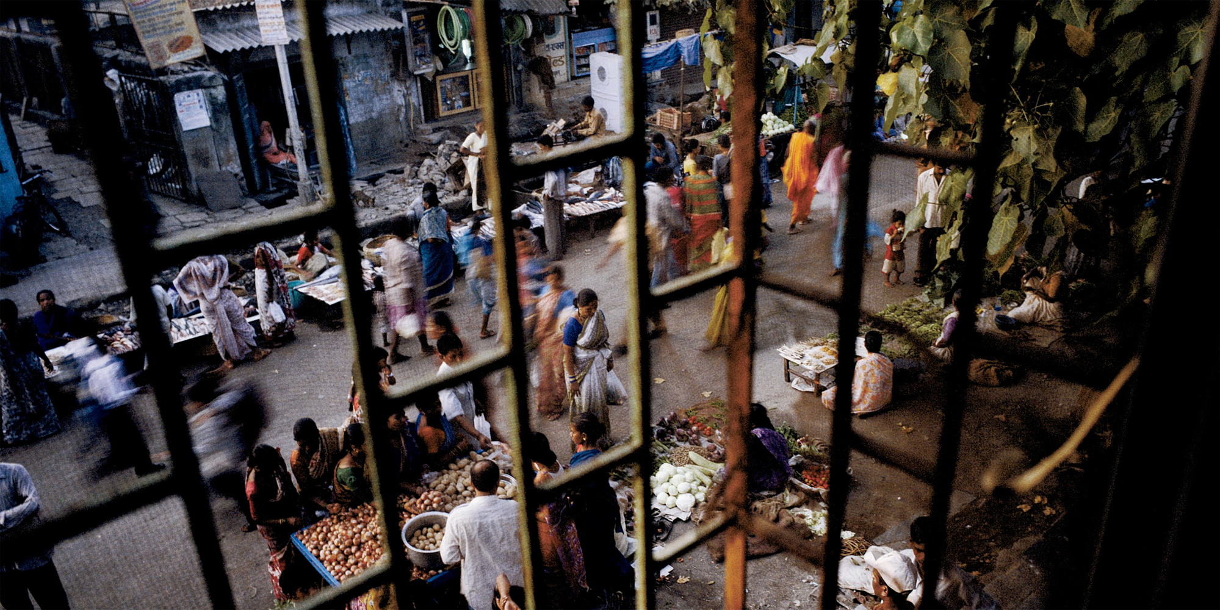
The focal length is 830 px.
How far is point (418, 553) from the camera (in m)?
5.047
